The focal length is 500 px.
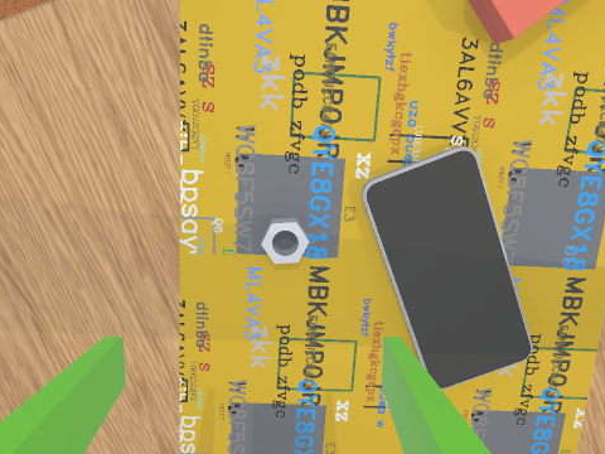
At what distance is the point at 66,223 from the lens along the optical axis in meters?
0.31

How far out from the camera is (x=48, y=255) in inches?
12.48

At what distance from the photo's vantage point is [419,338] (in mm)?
332

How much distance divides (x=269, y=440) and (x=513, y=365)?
178 millimetres

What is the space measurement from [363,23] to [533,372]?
0.26 meters

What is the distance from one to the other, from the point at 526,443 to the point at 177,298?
0.27 metres

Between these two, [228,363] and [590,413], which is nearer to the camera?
[228,363]

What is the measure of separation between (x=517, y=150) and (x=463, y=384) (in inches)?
6.38

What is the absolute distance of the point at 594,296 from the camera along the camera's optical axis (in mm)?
340

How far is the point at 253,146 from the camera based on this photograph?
1.006 feet

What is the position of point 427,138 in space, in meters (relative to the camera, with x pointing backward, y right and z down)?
(-0.310, 0.077, -0.055)

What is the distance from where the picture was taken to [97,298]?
32.5 centimetres

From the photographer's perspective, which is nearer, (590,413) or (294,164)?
(294,164)

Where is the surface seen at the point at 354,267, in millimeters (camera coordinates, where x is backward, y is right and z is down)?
(-328, 34, 27)

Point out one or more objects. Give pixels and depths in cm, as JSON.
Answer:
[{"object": "nut", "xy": [285, 254], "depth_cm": 31.3}, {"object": "phone", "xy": [449, 266], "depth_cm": 32.2}]

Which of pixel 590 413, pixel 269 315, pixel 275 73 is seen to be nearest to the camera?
pixel 275 73

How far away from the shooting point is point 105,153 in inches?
11.96

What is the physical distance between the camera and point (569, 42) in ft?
0.99
